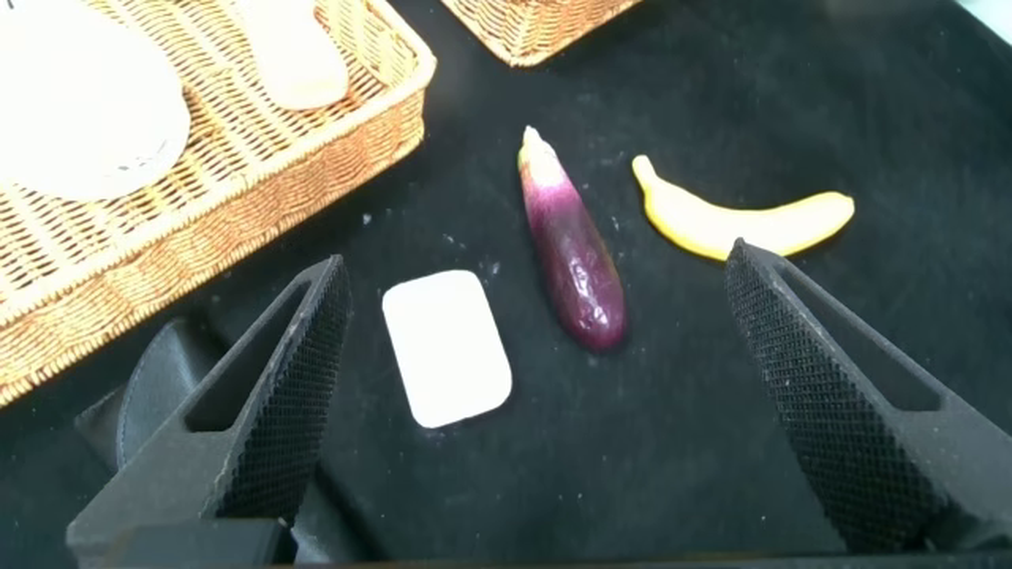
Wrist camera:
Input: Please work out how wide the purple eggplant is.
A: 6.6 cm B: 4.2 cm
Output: B
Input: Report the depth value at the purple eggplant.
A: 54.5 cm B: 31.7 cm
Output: B
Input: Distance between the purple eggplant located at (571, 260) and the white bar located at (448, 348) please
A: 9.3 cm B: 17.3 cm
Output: A
